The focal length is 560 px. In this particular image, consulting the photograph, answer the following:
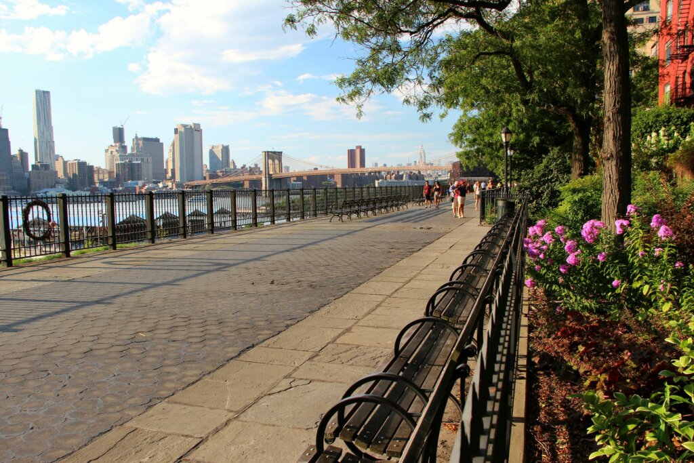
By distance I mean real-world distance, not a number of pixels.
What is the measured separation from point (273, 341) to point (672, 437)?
3.56 metres

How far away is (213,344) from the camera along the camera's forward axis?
551 centimetres

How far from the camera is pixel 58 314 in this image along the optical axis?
6906 mm

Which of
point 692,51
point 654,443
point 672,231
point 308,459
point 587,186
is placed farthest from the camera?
point 692,51

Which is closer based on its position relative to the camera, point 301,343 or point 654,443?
point 654,443

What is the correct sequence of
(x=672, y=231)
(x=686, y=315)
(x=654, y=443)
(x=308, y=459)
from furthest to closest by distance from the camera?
(x=672, y=231) → (x=686, y=315) → (x=654, y=443) → (x=308, y=459)

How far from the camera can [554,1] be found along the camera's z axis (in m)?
17.9

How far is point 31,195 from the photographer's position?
1245 centimetres

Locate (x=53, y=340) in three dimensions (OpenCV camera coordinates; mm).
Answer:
(-2989, 1113, 5699)

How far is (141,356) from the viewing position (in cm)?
513

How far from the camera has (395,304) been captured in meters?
7.31

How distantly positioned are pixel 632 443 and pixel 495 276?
171 centimetres

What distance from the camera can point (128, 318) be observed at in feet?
21.7

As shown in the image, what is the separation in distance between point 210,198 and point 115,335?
42.2ft

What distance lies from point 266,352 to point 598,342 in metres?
2.87

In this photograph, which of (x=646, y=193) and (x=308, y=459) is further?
(x=646, y=193)

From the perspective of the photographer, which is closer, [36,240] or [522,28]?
[36,240]

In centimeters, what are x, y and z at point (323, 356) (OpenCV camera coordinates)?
(-21, 114, 509)

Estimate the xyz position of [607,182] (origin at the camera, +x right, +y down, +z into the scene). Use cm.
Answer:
(350, -66, 750)

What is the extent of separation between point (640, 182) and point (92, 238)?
1328 centimetres

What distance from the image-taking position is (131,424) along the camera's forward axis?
145 inches

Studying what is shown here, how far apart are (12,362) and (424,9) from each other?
37.2ft

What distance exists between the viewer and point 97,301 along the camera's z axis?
302 inches
